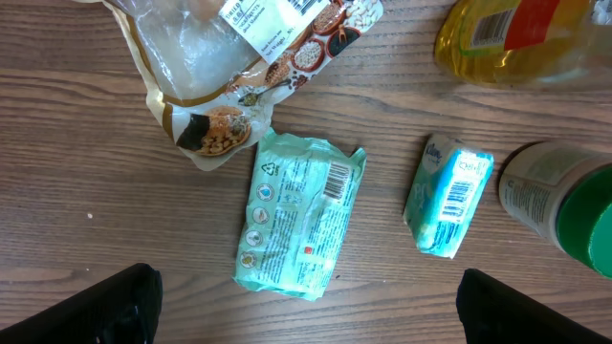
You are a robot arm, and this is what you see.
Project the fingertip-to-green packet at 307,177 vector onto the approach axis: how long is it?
0.123 metres.

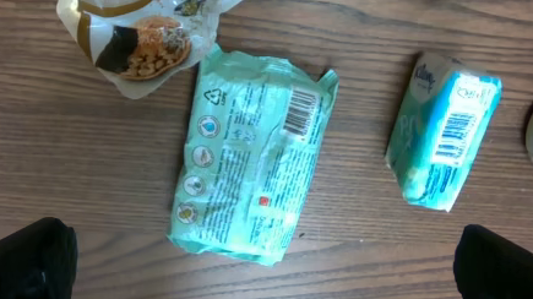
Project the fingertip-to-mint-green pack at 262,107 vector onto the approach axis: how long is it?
0.123 metres.

